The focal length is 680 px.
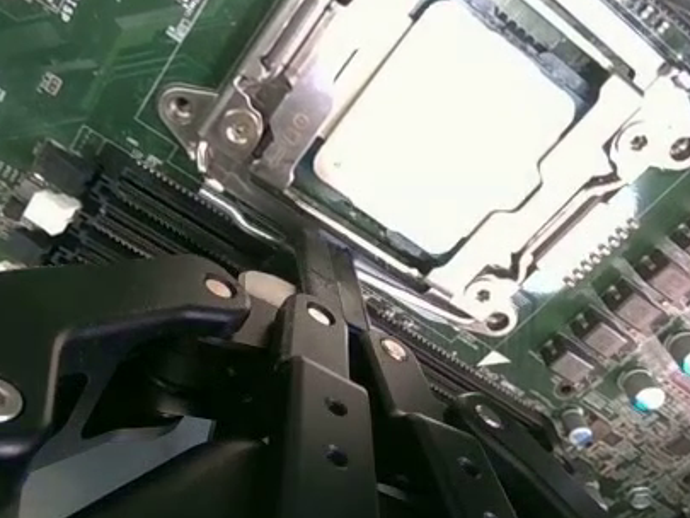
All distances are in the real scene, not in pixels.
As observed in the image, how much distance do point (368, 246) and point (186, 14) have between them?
0.064 metres

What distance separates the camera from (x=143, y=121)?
147mm

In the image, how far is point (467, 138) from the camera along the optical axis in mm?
147

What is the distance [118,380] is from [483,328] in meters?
0.104

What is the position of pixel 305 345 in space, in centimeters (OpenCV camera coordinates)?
(-0.6, 1.4, 10.8)

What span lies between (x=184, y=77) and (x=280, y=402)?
8.2 centimetres

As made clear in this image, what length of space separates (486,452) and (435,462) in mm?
22

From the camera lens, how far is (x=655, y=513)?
220 mm

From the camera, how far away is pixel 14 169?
0.489ft

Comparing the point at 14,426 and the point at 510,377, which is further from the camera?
the point at 510,377

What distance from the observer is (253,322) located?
0.117 metres

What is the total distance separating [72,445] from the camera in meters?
0.091

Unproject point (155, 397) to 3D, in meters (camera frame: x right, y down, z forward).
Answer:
(-0.030, 0.022, 0.105)

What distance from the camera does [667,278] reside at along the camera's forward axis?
6.61 inches

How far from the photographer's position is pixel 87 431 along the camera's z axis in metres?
0.097

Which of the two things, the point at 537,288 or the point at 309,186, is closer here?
the point at 309,186

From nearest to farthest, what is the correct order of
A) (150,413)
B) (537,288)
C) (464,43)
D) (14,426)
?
(14,426), (150,413), (464,43), (537,288)

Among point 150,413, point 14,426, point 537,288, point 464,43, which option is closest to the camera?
point 14,426

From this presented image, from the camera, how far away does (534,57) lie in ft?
0.467

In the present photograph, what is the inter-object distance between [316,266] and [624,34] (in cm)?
7.7

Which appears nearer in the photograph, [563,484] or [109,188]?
[563,484]

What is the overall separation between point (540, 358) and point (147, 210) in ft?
0.360

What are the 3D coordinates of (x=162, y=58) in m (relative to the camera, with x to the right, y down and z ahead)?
(-0.038, -0.042, 0.141)
